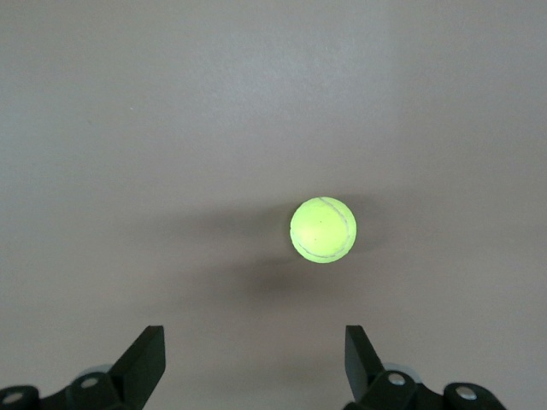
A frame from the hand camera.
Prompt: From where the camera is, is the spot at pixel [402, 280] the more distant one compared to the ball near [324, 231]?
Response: Yes

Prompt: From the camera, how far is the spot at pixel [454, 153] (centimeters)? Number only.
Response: 35

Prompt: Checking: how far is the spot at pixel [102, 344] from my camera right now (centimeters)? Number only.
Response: 39

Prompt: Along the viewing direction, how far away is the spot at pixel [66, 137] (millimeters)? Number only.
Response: 347

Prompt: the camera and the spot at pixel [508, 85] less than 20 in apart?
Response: Yes

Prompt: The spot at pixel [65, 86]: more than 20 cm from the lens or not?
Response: Yes

